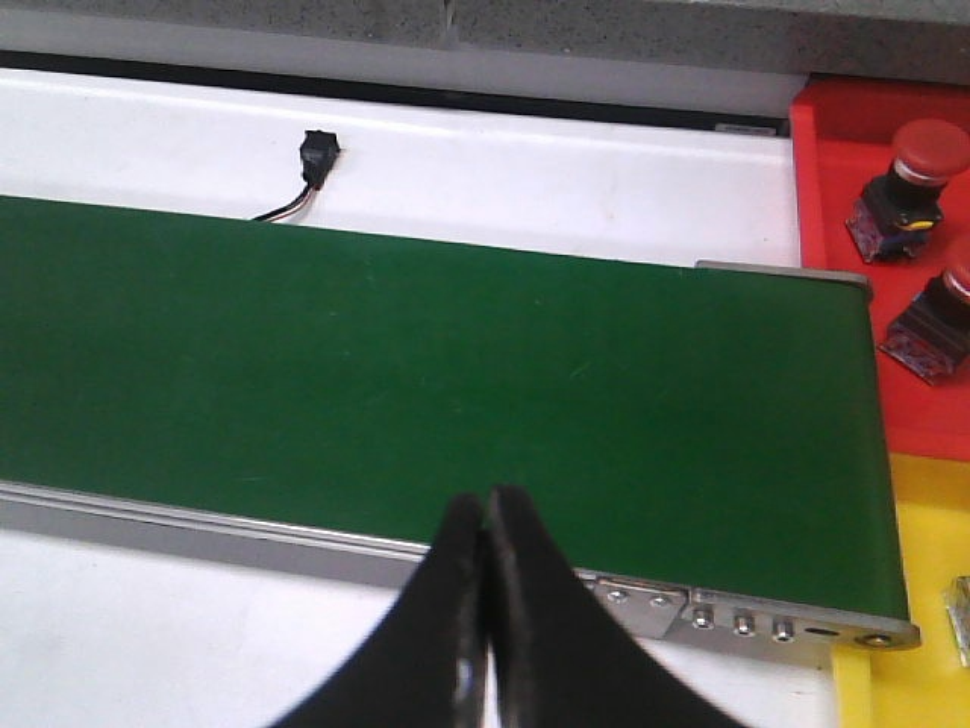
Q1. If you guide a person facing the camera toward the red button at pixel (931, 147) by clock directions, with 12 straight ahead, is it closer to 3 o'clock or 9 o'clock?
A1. 9 o'clock

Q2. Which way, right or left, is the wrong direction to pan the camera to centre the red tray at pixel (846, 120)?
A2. left

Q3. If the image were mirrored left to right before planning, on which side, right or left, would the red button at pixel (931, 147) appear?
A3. left

